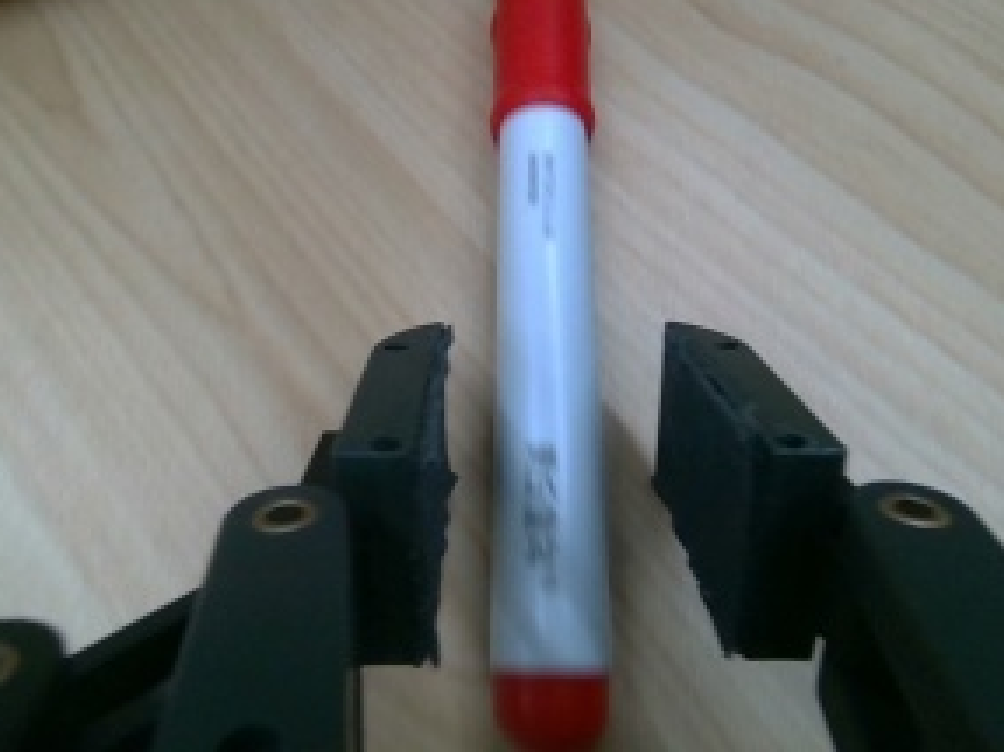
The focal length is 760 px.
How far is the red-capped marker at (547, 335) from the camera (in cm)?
9.7
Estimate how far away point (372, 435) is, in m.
0.070
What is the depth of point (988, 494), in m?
0.114
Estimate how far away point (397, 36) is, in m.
0.144
